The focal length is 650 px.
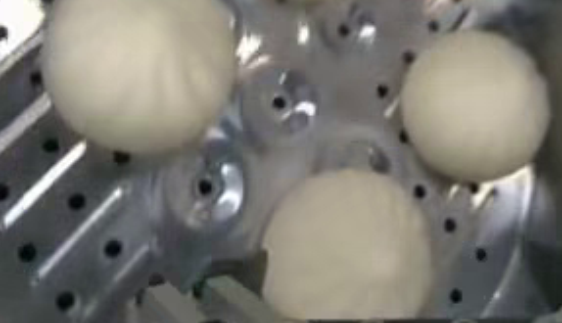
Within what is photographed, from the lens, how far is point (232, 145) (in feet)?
0.965

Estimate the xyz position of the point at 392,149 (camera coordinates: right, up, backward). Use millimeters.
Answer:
(55, 6, -313)

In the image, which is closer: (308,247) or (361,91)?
(308,247)

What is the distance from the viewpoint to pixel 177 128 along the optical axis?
0.255 meters

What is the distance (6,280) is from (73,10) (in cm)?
10.4

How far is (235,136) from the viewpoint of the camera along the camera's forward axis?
0.295 meters

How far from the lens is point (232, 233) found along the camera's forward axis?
287 millimetres

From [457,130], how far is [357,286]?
0.303ft

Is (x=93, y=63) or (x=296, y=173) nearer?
(x=93, y=63)

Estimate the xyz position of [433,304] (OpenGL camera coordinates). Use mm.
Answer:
(73, -67, -303)

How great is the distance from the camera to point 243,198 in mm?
291

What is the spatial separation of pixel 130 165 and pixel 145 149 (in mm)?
24

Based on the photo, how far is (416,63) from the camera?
31.3 centimetres

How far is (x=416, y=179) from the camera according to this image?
31.2 centimetres

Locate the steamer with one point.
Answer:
(234, 92)

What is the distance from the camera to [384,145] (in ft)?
1.024

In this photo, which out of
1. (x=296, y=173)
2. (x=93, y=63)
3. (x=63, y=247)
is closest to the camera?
(x=93, y=63)

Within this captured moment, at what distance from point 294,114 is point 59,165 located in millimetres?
102
